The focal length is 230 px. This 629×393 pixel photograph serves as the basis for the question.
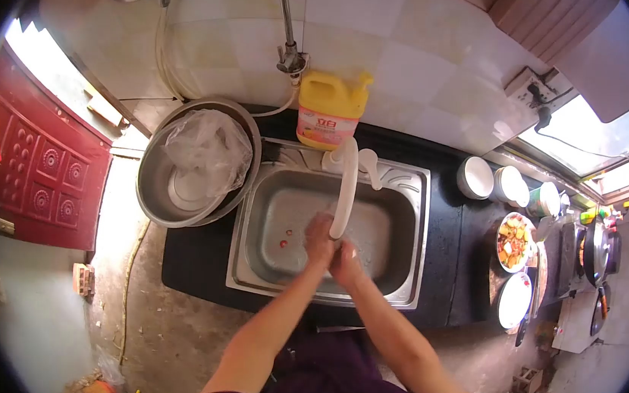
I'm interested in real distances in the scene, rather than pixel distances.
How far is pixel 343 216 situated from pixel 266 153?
351mm

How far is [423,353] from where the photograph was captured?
0.294 metres

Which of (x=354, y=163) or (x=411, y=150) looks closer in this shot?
(x=354, y=163)

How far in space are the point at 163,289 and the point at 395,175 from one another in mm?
1365

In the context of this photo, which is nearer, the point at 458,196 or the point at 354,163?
the point at 354,163

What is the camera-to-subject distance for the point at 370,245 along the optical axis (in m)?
0.749

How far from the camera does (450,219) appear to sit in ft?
2.019

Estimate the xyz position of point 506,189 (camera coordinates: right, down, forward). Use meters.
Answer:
(0.609, -0.019, 0.555)

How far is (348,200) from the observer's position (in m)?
0.332

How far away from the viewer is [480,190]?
570 mm

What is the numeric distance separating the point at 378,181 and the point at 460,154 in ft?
1.034

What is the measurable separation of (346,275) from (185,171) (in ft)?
1.465

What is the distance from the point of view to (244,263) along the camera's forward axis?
56.5 centimetres

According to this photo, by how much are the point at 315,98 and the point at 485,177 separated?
55.8cm

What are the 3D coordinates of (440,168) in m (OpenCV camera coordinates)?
(0.368, -0.081, 0.608)

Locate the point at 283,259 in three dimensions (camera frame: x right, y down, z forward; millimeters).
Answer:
(-102, 205, 734)

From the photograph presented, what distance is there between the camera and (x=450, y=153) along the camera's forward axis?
0.590m

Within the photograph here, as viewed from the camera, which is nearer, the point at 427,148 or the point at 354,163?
the point at 354,163

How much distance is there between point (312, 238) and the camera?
0.506m

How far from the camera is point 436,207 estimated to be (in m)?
0.623

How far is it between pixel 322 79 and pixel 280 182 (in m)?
0.392
